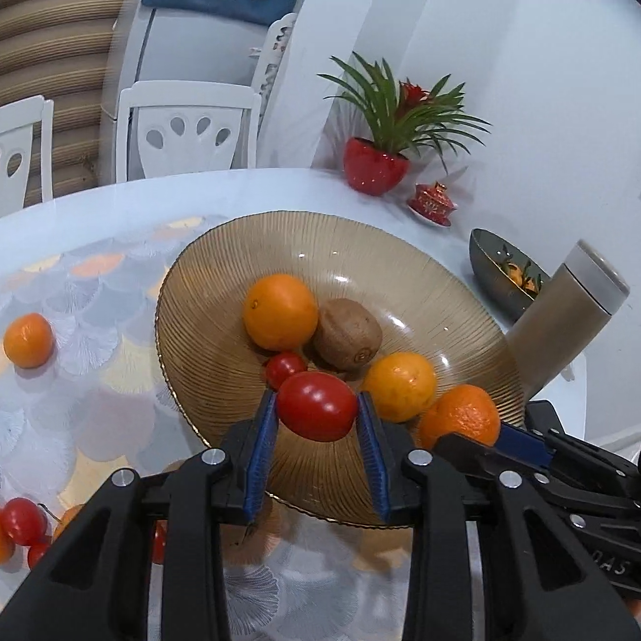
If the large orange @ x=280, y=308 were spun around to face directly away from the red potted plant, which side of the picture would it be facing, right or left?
left

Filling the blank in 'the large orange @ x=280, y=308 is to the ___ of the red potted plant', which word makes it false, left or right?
right

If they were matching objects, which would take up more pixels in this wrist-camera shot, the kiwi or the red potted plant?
the kiwi

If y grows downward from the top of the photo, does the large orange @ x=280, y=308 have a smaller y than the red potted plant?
no

